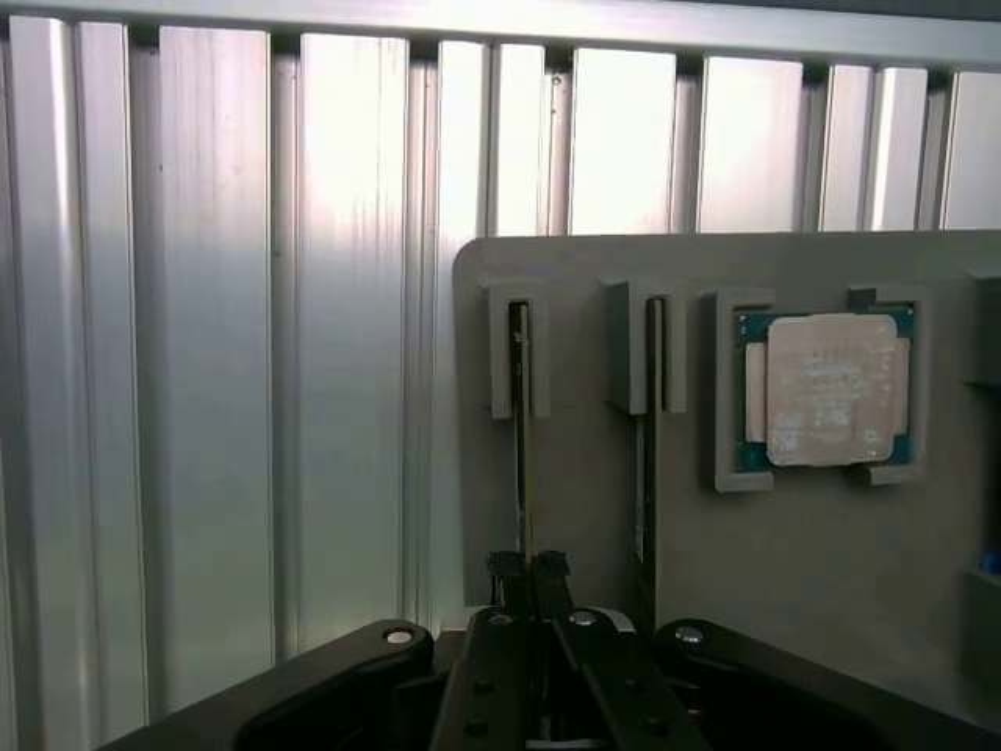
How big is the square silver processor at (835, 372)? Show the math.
True size ≈ 4.3 cm
Edge pixels: (835, 315), (835, 465)
Apparent size = 465 - 315 = 150 px
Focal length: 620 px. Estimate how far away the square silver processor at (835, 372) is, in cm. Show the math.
Distance = focal length * true size / apparent size = 620 * 4.3 / 150 = 17.8 cm
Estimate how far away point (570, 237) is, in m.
0.181
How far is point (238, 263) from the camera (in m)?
0.183
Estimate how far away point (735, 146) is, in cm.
18.8
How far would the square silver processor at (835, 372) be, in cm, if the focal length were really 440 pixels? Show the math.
Distance = focal length * true size / apparent size = 440 * 4.3 / 150 = 12.6 cm
